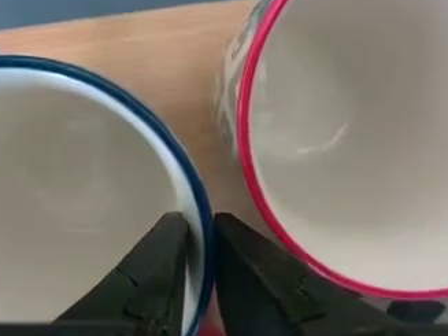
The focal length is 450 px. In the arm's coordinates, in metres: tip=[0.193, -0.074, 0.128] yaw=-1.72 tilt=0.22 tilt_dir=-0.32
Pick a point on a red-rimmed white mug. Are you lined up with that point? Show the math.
Red-rimmed white mug: at (406, 81)
Spot straight below the gripper: (167, 154)
Gap right in the image ≈ 0.077 m
Gap up in the image ≈ 0.038 m
Image right, in the arm's axes = (cos(yaw), sin(yaw)) = (cos(-1.72), sin(-1.72)) = (-0.149, -0.989)
Image up, in the arm's axes = (-sin(yaw), cos(yaw)) = (0.989, -0.149)
Move = gap right × image right + gap up × image up = 0.077 × (-0.149, -0.989) + 0.038 × (0.989, -0.149) = (0.026, -0.082) m
Target = tip + move = (0.193, -0.074) + (0.026, -0.082) = (0.219, -0.156) m
Distance to move = √(0.026² + (-0.082)²) = 0.086 m
Lined up (within 0.02 m)? 0.086 ≥ 0.02, so no
